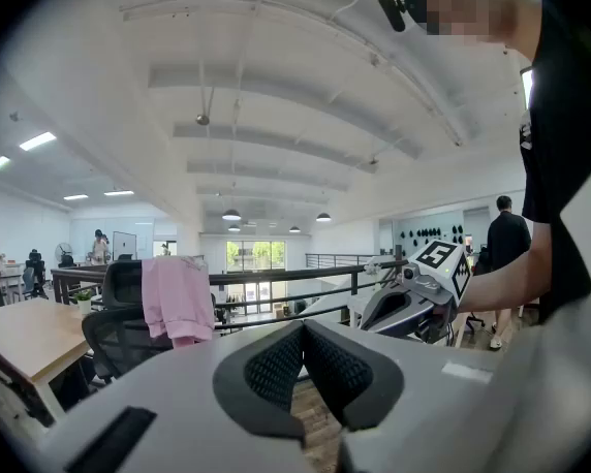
<question>Could you estimate how far the spot at 405,181 is from the camera?</question>
<answer>12.2 feet.</answer>
<question>The spot at 363,239 vs the spot at 368,152: is the first one farther from the camera? Yes or no?</question>
<answer>Yes.</answer>
<question>Under 4 feet from the camera, the spot at 177,138? Yes or no?</question>
<answer>No.</answer>
<question>Camera distance of the spot at 381,121?</question>
<answer>7.8 feet.</answer>
